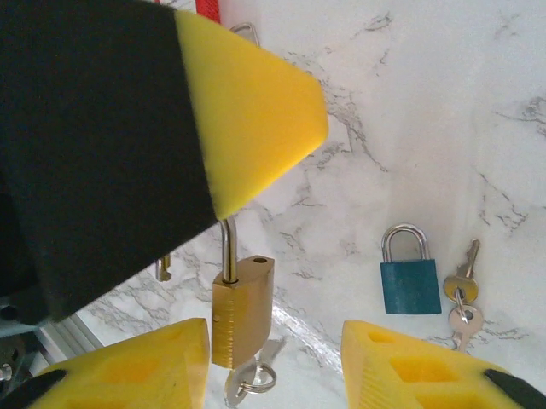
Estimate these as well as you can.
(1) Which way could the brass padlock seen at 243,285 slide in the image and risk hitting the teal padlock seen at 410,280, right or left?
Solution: right
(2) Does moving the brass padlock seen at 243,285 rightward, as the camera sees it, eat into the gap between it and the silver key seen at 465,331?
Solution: yes
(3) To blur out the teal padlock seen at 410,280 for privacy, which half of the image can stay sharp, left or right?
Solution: left
